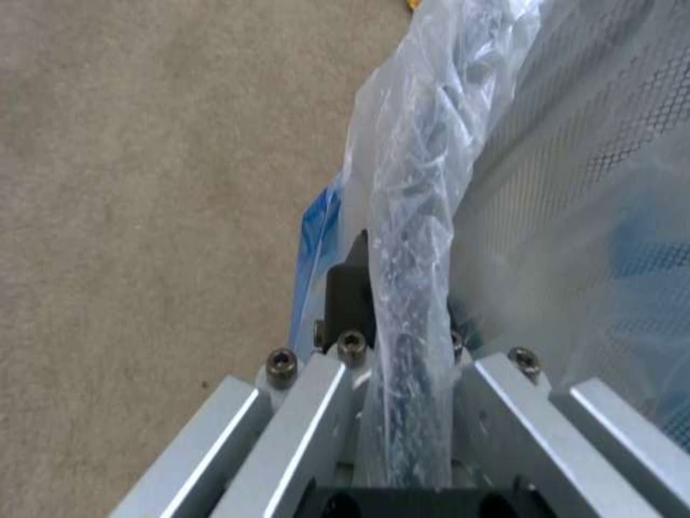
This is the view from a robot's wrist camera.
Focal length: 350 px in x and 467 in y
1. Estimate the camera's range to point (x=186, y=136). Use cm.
42.1
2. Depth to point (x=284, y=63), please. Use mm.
488
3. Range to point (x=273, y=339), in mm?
389
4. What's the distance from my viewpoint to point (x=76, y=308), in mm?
344
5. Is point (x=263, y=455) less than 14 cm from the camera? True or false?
true
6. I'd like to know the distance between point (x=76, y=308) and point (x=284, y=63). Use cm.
33.7
